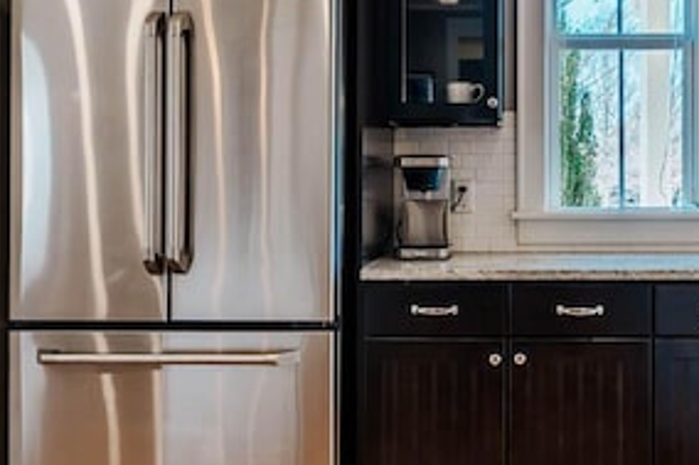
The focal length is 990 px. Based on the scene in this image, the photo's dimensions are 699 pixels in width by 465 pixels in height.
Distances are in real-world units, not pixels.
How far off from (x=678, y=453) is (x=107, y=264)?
5.56 ft

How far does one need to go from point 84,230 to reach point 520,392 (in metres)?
1.30

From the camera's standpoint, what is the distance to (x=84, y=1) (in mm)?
2855

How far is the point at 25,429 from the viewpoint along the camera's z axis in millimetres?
2966

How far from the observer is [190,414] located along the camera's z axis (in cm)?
288

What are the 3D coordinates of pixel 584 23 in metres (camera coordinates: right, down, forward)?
(0.84, -0.75, 3.46)

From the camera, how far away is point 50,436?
296 centimetres

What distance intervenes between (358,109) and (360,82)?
0.08 metres

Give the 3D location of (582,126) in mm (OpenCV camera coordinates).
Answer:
(833, -380, 3482)

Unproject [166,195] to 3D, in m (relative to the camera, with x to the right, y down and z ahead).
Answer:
(-0.49, -0.10, 2.82)

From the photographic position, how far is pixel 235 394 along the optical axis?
286 centimetres

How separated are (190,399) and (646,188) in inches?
67.3

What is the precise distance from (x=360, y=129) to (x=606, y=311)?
886mm

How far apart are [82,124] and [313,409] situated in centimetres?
101

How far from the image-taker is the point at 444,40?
3165 mm

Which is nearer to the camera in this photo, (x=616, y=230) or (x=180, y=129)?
(x=180, y=129)

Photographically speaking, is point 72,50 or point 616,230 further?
point 616,230

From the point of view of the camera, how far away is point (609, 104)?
3.47 meters

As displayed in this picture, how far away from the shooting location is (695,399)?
2.78 meters

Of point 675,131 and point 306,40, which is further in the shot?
point 675,131

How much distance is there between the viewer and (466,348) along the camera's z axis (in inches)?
113
